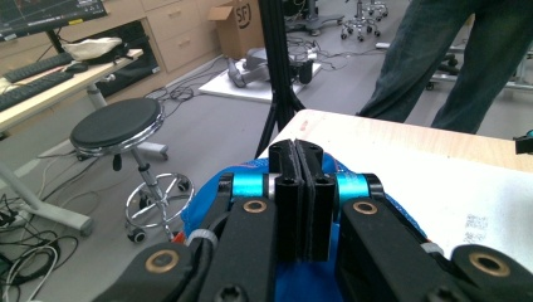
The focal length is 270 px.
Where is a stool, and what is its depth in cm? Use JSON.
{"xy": [109, 134], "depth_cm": 88.6}
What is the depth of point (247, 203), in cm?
7.4
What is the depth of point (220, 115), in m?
2.01
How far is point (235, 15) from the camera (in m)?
2.56
